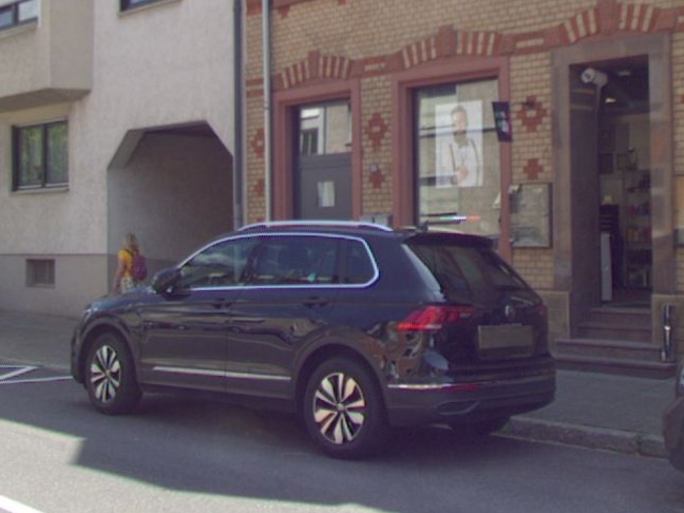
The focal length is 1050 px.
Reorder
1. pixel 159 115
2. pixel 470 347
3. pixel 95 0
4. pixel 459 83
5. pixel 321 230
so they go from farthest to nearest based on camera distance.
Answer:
1. pixel 95 0
2. pixel 159 115
3. pixel 321 230
4. pixel 459 83
5. pixel 470 347

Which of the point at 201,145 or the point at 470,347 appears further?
the point at 201,145

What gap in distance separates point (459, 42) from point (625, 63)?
7.20 feet

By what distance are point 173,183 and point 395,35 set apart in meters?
6.74

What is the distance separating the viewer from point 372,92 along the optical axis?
43.7 feet

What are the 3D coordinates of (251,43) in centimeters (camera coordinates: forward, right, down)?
(1485, -128, -295)

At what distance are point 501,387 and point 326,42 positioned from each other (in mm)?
7595

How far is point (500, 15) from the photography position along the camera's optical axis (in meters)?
11.9

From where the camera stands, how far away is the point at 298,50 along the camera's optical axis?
14.2 metres

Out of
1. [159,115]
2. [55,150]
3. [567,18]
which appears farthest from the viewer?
[55,150]

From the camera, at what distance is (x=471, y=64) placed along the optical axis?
1226cm

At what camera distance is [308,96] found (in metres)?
14.1

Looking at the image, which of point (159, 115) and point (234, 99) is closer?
point (234, 99)

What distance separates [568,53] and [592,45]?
11.6 inches

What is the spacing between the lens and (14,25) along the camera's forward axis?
18.6m

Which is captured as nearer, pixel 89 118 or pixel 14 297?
pixel 89 118

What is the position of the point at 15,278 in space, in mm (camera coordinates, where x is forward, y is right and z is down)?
(19508, -6033, 376)

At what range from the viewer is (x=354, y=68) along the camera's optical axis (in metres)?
13.5

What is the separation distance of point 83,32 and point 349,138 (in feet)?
17.4

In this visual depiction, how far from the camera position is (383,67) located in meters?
13.2

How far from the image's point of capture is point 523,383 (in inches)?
292

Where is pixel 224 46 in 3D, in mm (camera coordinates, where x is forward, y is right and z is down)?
(15387, -1731, -3002)

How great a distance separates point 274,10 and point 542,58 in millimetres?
4448
